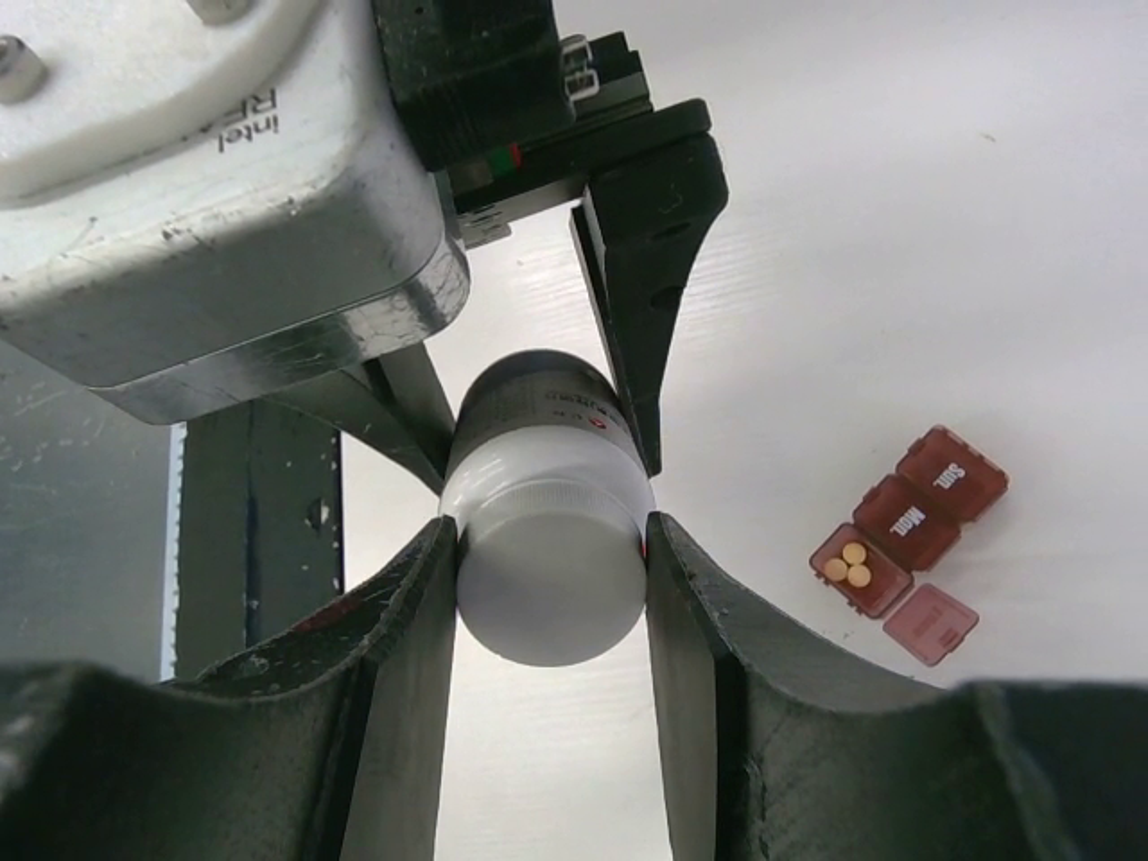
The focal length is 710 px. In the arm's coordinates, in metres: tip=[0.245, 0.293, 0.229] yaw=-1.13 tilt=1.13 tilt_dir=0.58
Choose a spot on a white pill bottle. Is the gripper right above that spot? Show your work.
White pill bottle: pixel (547, 497)
Going straight down, the gripper lands at: (556, 531)
Error right in the picture ≈ 0.003 m
Error up in the picture ≈ 0.005 m
Picture right, in the arm's axes = (cos(yaw), sin(yaw)) = (cos(-1.13), sin(-1.13)) = (0.427, -0.904)
Picture up, in the arm's axes = (-sin(yaw), cos(yaw)) = (0.904, 0.427)
Move = error right × picture right + error up × picture up = 0.003 × (0.427, -0.904) + 0.005 × (0.904, 0.427) = (0.006, -0.001) m
Target = tip + move = (0.245, 0.293) + (0.006, -0.001) = (0.251, 0.292) m
Length of the move = √(0.006² + (-0.001)²) = 0.006 m
Lined up (within 0.02 m)? 0.006 < 0.02, so yes
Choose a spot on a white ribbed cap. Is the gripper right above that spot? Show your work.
White ribbed cap: pixel (551, 574)
Going straight down, the gripper lands at: (556, 531)
Error right in the picture ≈ 0.002 m
Error up in the picture ≈ -0.009 m
Picture right, in the arm's axes = (cos(yaw), sin(yaw)) = (cos(-1.13), sin(-1.13)) = (0.427, -0.904)
Picture up, in the arm's axes = (-sin(yaw), cos(yaw)) = (0.904, 0.427)
Move = error right × picture right + error up × picture up = 0.002 × (0.427, -0.904) + (-0.009) × (0.904, 0.427) = (-0.007, -0.006) m
Target = tip + move = (0.245, 0.293) + (-0.007, -0.006) = (0.238, 0.287) m
Length of the move = √((-0.007)² + (-0.006)²) = 0.009 m
Lined up (within 0.02 m)? 0.009 < 0.02, so yes
